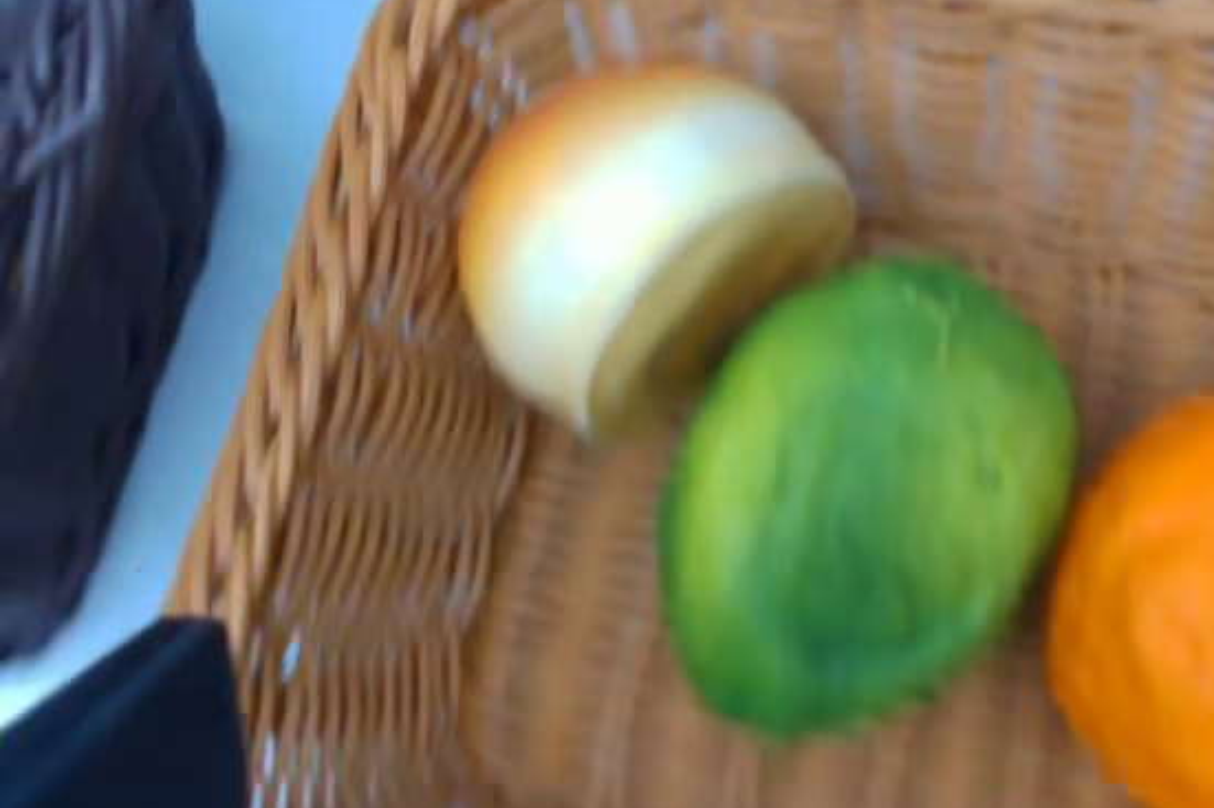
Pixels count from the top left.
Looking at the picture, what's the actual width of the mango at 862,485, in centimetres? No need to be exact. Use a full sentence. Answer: The span of the mango at 862,485 from edge to edge is 6 cm.
